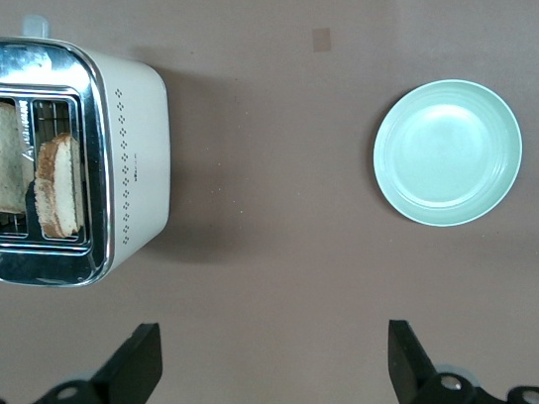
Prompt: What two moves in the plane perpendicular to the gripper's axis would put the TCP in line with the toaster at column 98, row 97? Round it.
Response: The in-plane displacement from the gripper axis to the toaster at column 98, row 97 amounts to 7 in to the left and 5 in up.

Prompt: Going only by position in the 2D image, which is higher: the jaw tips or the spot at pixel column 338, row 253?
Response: The spot at pixel column 338, row 253 is higher in the 2D image.

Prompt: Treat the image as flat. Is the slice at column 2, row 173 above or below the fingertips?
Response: In the image, the slice at column 2, row 173 is above the fingertips.

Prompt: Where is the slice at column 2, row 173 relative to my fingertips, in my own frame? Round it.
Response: 11 in to the left, 2 in up and 8 in forward in the gripper frame.

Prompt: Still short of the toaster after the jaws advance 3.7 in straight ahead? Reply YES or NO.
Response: YES

